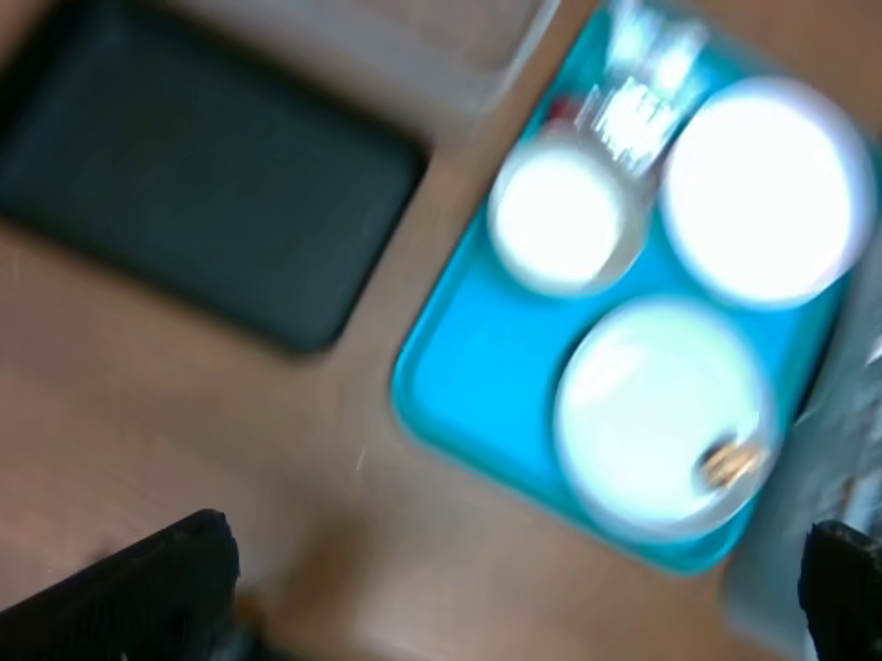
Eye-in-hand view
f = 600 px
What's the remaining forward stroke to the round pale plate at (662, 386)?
~34.4 centimetres

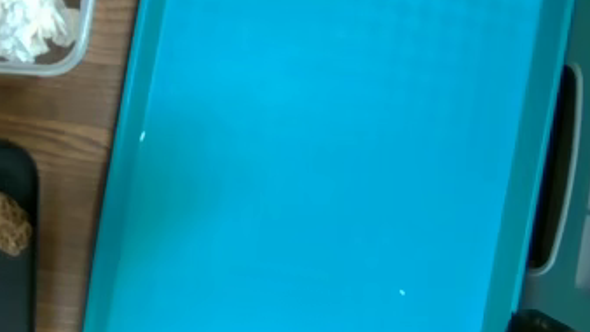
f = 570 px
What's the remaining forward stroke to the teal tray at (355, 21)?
~31.5 centimetres

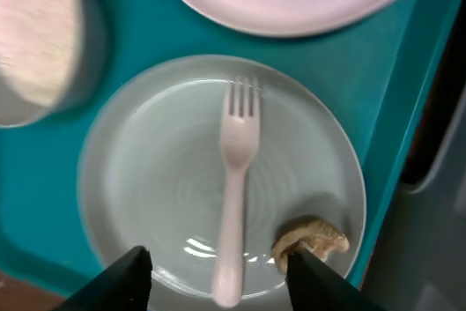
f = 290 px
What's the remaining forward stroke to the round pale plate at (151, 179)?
~11.1 centimetres

